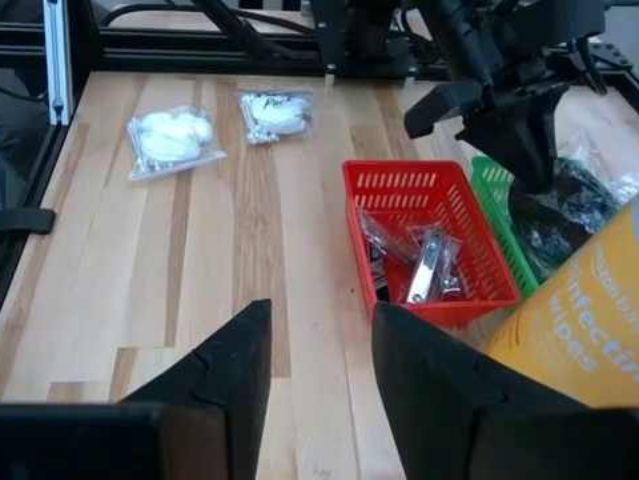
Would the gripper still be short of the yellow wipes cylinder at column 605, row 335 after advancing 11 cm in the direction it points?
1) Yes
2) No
2
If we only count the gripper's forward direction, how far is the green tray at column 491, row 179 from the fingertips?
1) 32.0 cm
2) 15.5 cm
1
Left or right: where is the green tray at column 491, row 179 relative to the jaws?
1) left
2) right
2
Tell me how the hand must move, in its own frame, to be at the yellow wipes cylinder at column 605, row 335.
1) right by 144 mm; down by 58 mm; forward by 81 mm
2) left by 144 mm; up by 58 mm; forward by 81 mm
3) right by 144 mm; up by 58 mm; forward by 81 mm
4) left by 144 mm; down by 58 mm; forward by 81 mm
1
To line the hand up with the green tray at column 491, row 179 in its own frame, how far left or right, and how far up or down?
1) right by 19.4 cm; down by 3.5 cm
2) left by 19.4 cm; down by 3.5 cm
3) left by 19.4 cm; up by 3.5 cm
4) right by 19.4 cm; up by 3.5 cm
1
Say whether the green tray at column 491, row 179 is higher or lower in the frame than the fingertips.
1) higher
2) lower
1
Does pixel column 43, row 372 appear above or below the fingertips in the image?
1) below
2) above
1
